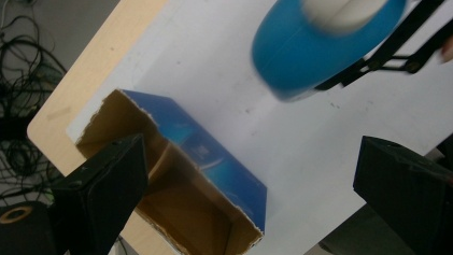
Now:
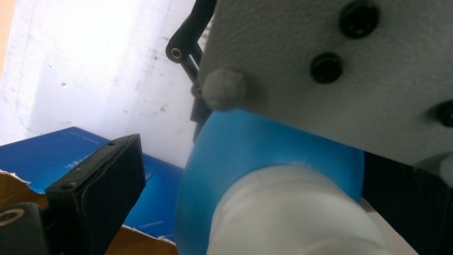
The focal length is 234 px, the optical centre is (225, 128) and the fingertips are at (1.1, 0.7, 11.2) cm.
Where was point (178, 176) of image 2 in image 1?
[242, 171]
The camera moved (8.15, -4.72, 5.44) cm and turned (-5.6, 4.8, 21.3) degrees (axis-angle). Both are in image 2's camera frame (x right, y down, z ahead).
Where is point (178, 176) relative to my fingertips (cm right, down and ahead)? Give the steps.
In image 1: (242, 171)
Lens distortion: small
Without the rotation = (242, 171) rotated by (5.6, -4.8, -21.3) degrees = (233, 143)
Shift in x = 233 − 178 = 55 px
Pixels from centre = 233 − 225 = 8 px
Depth = (focal length × move right − pixels from centre × move ahead) ÷ shift = (234 × 8.15 − 8 × 5.44) ÷ 55 = (1907.1 − 43.52) ÷ 55 = 1863.58 ÷ 55 = 33.9 cm
Right of the camera = (x − centre x) × depth ÷ focal length = (178 − 225) × 33.9 ÷ 234 = -6.8 cm
Down from the camera = (y − centre y) × depth ÷ focal length = (176 − 128) × 33.9 ÷ 234 = 7.0 cm
From the fingertips = (right, down, depth) − fingertips = (-6.8, 7.0, 33.9) − (1.1, 0.7, 11.2) = (-7.9, 6.3, 22.7) cm
Between the fingers? no
